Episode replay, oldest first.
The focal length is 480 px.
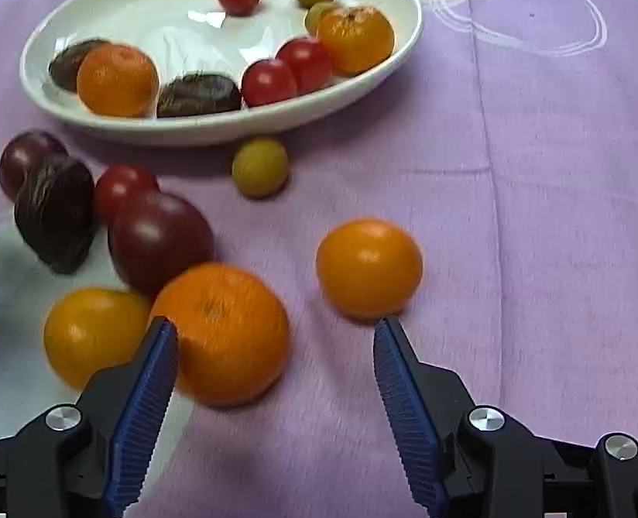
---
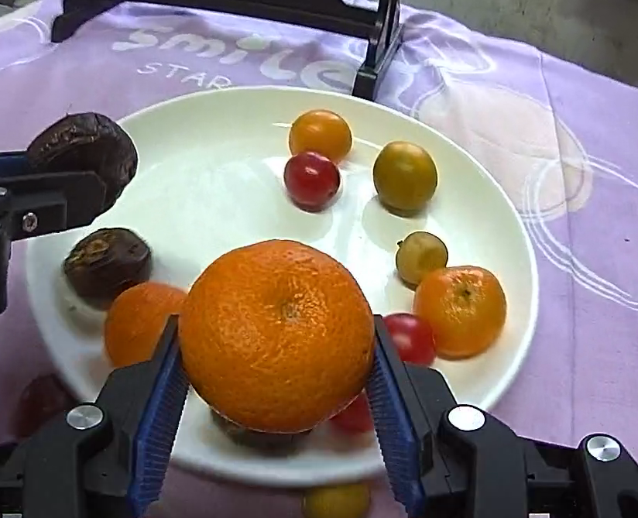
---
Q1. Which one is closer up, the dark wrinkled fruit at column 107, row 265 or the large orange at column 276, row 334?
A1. large orange

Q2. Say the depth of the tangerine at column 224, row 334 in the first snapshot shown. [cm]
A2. 13.5

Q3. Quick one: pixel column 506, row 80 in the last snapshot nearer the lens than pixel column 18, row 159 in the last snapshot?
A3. No.

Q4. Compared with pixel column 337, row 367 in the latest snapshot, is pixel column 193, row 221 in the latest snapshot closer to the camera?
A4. No.

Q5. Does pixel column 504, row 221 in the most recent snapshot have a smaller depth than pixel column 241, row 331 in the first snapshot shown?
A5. No.

